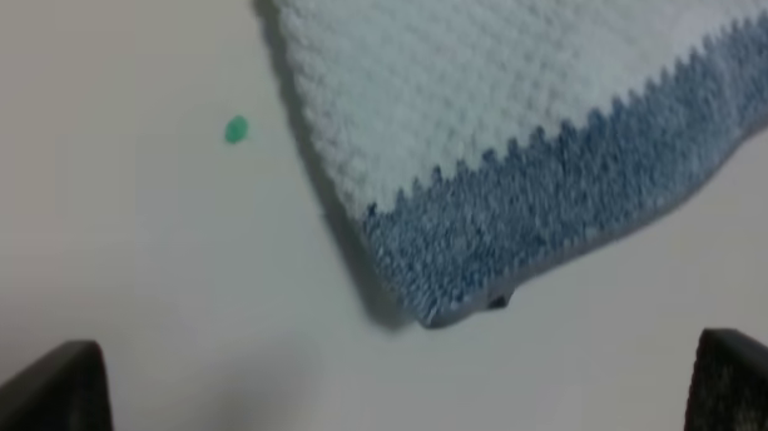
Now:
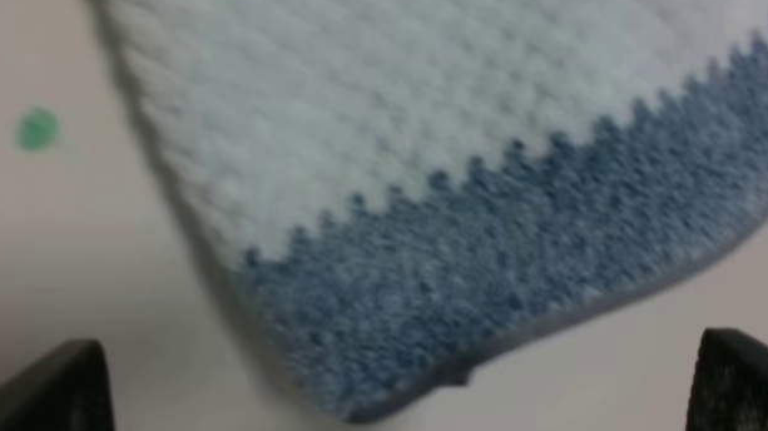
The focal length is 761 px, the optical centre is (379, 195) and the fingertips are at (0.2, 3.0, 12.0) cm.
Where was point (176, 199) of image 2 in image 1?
[318, 175]
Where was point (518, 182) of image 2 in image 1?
[540, 155]
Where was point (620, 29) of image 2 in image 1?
[601, 51]
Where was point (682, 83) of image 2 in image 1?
[644, 85]
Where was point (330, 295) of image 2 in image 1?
[418, 236]
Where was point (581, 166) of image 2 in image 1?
[581, 142]
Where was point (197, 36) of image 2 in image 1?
[343, 67]
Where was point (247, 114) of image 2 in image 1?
[370, 114]
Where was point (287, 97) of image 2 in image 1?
[393, 103]
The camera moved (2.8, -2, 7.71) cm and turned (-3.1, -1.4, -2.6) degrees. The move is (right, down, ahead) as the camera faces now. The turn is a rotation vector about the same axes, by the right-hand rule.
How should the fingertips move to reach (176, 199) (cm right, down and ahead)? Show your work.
Match in image 1: (318, 175)
Lens distortion: small
Without the rotation = (318, 175) rotated by (3.1, 1.4, 2.6) degrees = (338, 131)
Parallax in x = 338 - 176 = 162 px
Pixels from centre = 338 - 379 = -41 px
Depth = (focal length * move right - pixels from centre * move ahead) / parallax = (761 * 2.8 - (-41) * 7.71) / 162 = (2130.8 - (-316.11)) / 162 = 2446.91 / 162 = 15.1 cm
Right of the camera = (x - centre x) * depth / focal length = (176 - 379) * 15.1 / 761 = -4.0 cm
Down from the camera = (y - centre y) * depth / focal length = (199 - 195) * 15.1 / 761 = 0.1 cm
Offset = (right, down, depth) - fingertips = (-4.0, 0.1, 15.1) - (0.2, 3.0, 12.0) = (-4.2, -2.9, 3.1) cm
Would the fingertips close on that exact spot? no
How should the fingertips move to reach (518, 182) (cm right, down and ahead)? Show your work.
Match in image 1: (540, 155)
Lens distortion: small
Without the rotation = (540, 155) rotated by (3.1, 1.4, 2.6) degrees = (563, 121)
Parallax in y = 121 - 182 = -61 px
Pixels from centre = 121 - 195 = -74 px
Depth = (focal length * move down - pixels from centre * move ahead) / parallax = (761 * (-2) - (-74) * 7.71) / (-61) = (-1522 - (-570.54)) / (-61) = -951.46 / (-61) = 15.6 cm
Right of the camera = (x - centre x) * depth / focal length = (518 - 379) * 15.6 / 761 = 2.8 cm
Down from the camera = (y - centre y) * depth / focal length = (182 - 195) * 15.6 / 761 = -0.3 cm
Offset = (right, down, depth) - fingertips = (2.8, -0.3, 15.6) - (0.2, 3.0, 12.0) = (2.6, -3.3, 3.6) cm
Would the fingertips close on that exact spot? no
